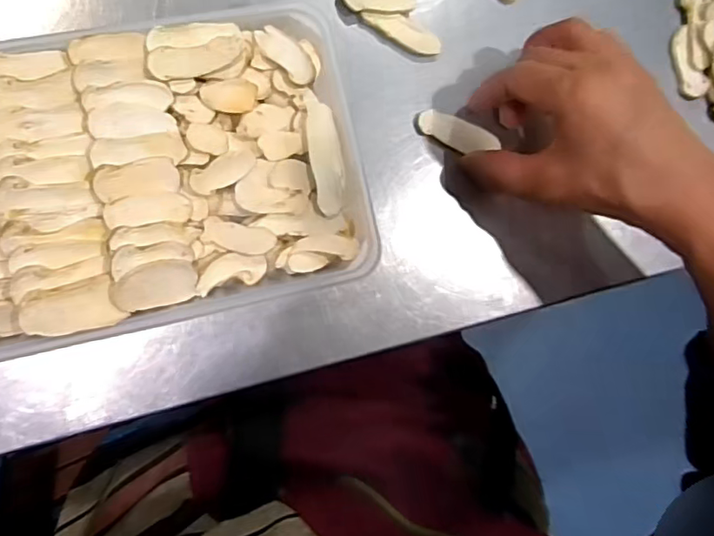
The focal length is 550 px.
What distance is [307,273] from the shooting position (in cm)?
30.8

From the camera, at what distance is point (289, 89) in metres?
0.30

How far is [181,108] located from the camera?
285 mm

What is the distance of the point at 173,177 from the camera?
10.97 inches

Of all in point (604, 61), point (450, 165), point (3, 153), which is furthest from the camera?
point (450, 165)

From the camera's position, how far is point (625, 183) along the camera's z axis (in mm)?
293

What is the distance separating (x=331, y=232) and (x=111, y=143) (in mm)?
128

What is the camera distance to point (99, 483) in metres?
0.39

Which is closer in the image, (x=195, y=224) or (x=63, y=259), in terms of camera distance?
(x=63, y=259)

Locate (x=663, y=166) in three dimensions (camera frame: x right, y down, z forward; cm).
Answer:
(14.5, -5.1, 29.1)

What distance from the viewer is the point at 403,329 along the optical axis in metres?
0.34

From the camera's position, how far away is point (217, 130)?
0.29 metres

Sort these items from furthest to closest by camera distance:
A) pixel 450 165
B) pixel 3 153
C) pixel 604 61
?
1. pixel 450 165
2. pixel 604 61
3. pixel 3 153

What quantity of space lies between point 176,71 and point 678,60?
1.086 feet

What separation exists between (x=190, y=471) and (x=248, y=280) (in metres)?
0.13

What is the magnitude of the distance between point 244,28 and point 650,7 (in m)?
0.28

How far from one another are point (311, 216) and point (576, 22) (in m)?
0.18

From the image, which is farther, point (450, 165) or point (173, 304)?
point (450, 165)

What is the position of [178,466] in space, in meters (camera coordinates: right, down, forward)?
(-0.113, 0.123, 0.348)

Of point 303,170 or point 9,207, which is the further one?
point 303,170

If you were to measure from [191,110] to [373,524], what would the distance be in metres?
0.22

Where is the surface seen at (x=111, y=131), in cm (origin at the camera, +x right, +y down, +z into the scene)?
(-12.7, -7.0, 26.6)

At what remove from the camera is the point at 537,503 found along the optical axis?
49.5 cm
